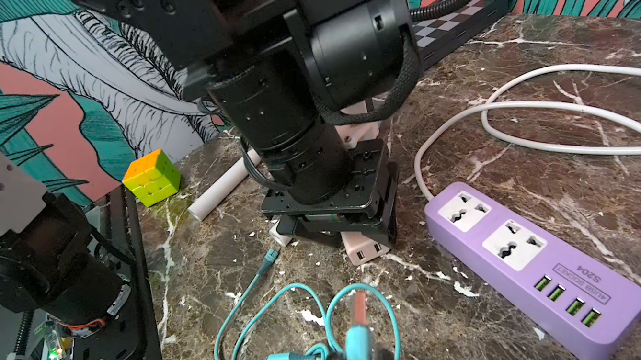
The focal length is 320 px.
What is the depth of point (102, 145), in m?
0.587
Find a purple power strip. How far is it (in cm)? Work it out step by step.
Position in the image: (580, 300)
Edges: (505, 297), (555, 236)
Size in pixels = √((555 - 505)² + (297 - 236)²) = 79 px
True size ≈ 5.6 cm
Distance from the camera = focal length × true size / size in pixels = 320 × 5.6 / 79 = 22.7 cm
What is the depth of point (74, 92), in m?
0.536
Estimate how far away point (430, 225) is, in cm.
30.0
